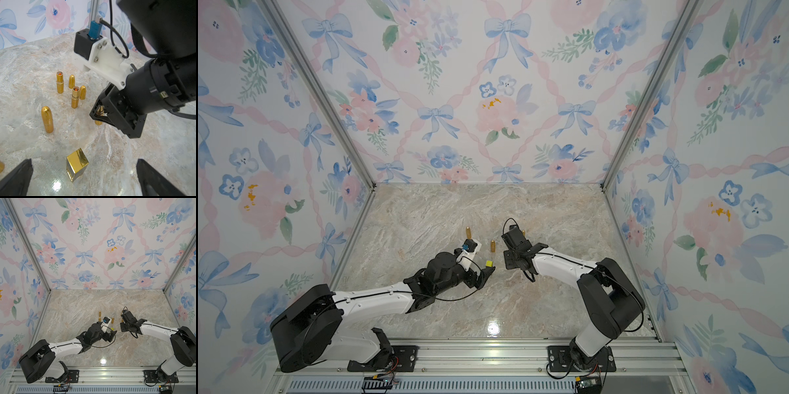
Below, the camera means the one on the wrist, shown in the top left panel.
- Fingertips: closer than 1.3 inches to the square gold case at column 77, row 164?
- no
